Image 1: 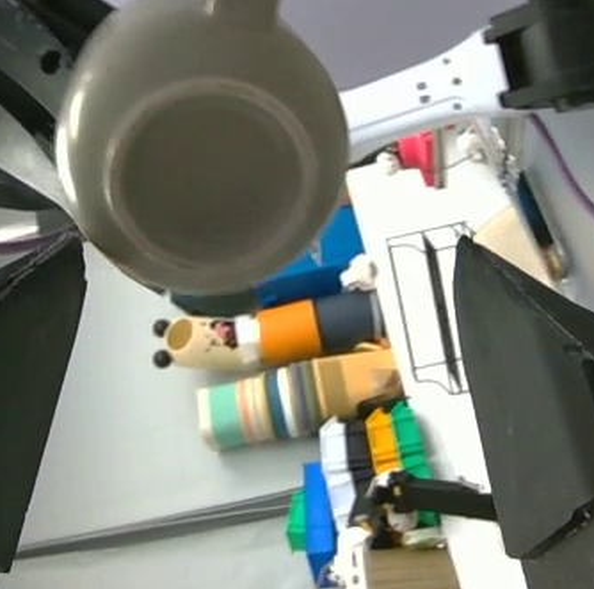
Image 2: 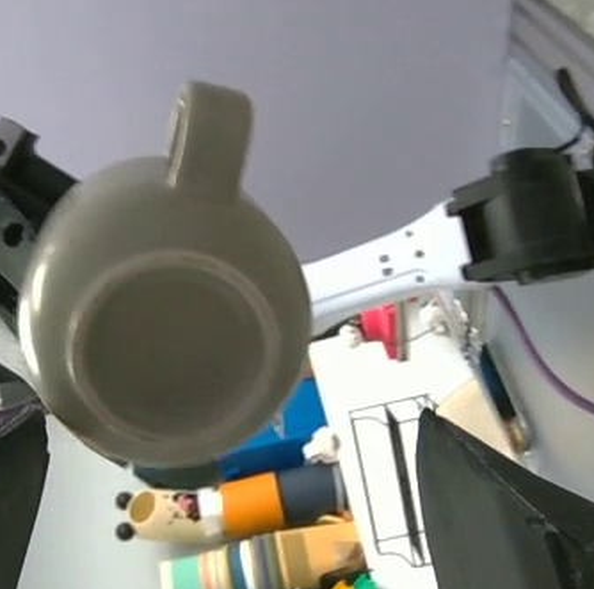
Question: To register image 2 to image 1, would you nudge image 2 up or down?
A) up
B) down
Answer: A)

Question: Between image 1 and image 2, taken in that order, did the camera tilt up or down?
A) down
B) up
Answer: B)

